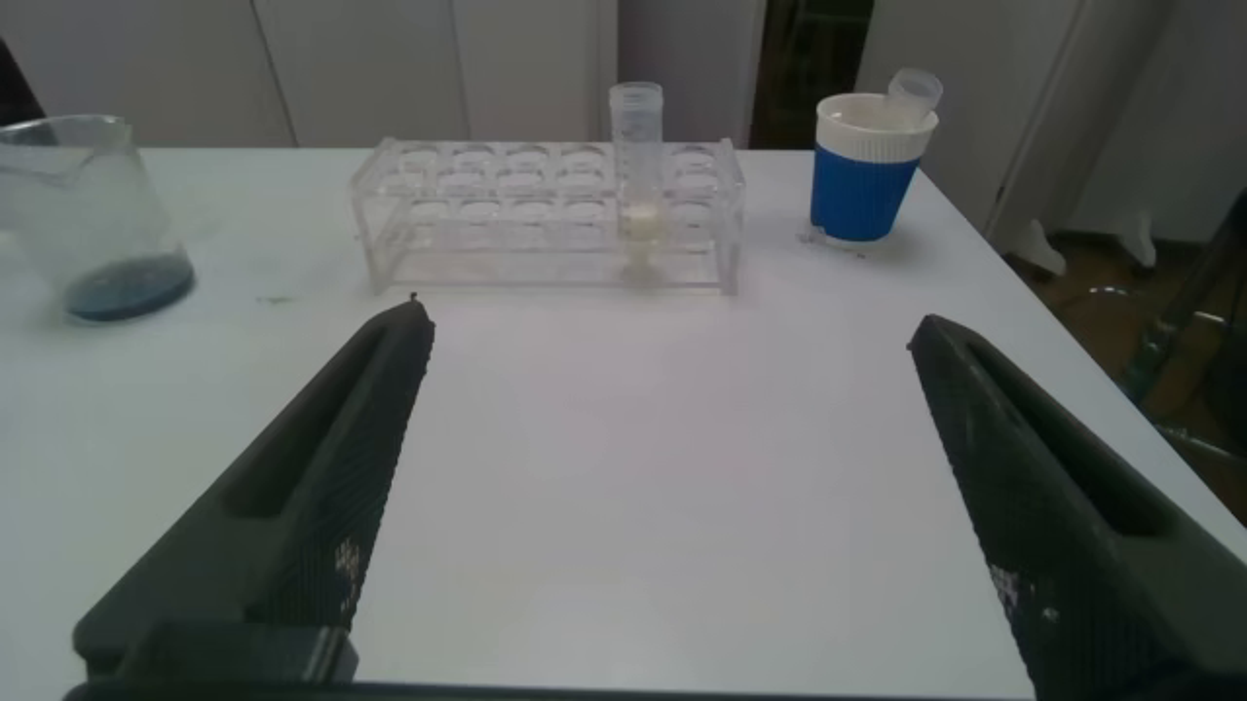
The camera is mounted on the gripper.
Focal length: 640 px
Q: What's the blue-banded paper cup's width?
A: Probably around 0.064 meters.
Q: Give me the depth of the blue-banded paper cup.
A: Somewhere near 0.406 meters.
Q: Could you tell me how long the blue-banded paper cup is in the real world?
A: Around 0.104 meters, longest side.
